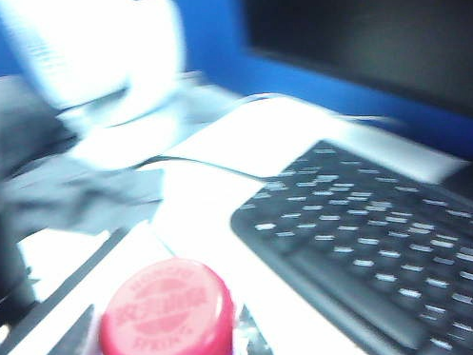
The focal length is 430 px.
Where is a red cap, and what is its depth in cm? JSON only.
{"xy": [167, 322], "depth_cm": 9.1}
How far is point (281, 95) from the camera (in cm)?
61.3
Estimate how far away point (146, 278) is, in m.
0.102
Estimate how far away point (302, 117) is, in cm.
54.6
